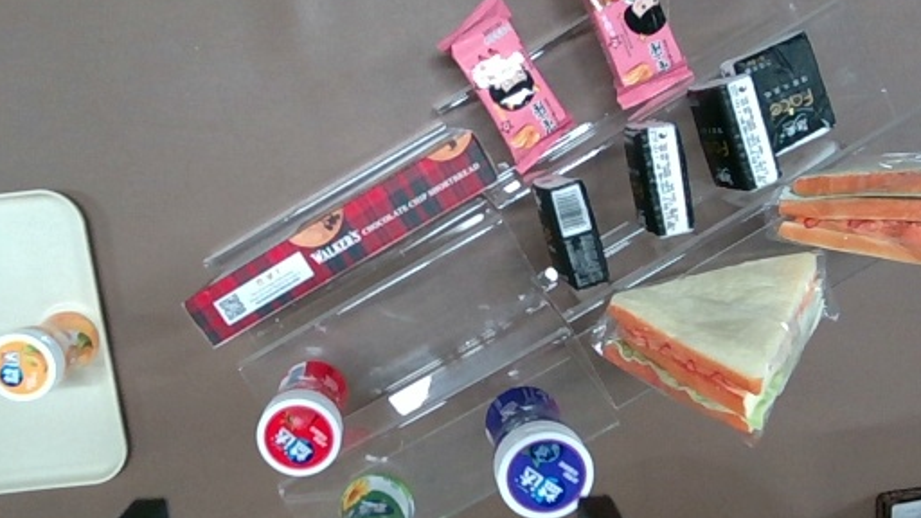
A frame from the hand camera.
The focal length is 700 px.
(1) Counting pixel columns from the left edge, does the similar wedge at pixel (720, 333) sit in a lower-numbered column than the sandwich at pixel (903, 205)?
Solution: yes
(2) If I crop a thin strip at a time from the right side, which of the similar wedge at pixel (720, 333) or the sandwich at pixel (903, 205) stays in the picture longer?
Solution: the similar wedge
